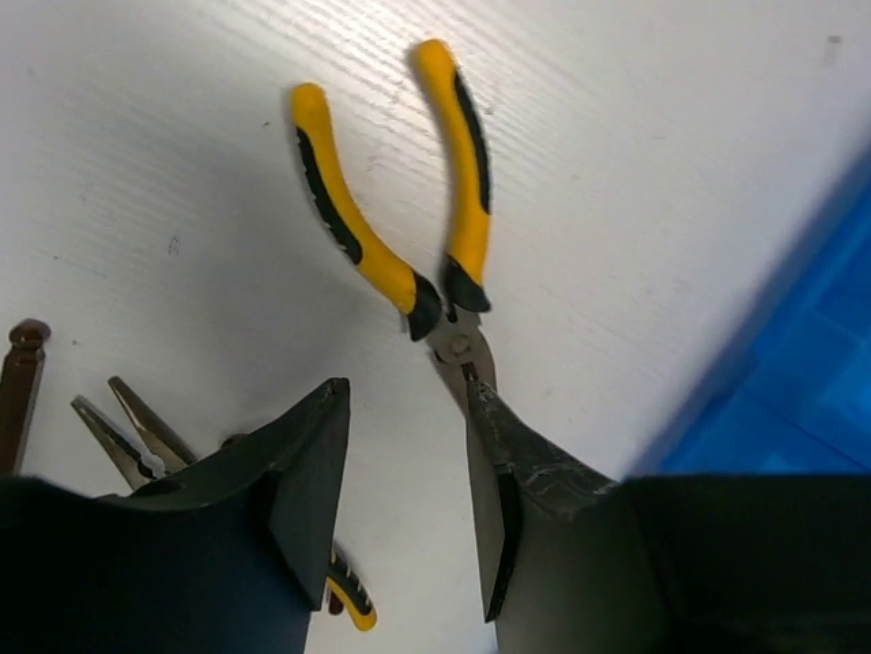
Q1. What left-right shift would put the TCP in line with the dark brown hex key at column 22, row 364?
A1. left by 13.7 cm

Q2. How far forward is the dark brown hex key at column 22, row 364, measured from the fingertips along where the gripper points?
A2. 2.6 cm

